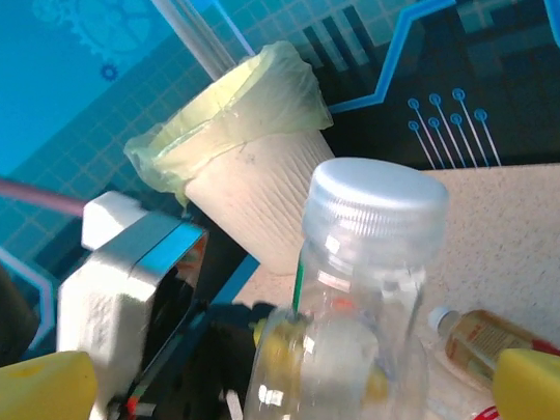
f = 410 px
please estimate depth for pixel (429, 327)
About 47.0 cm

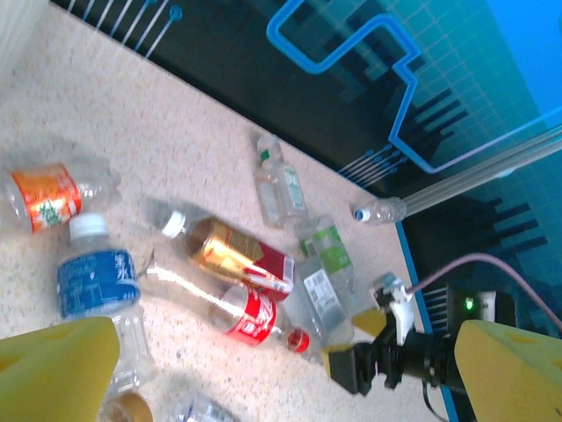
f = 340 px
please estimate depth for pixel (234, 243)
About 40.5 cm

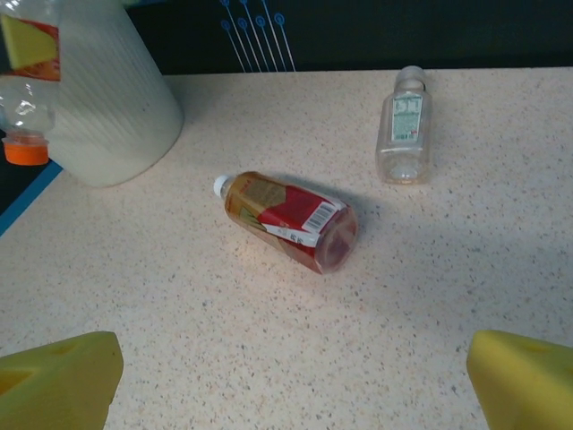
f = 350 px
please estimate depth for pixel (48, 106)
About 28.8 cm

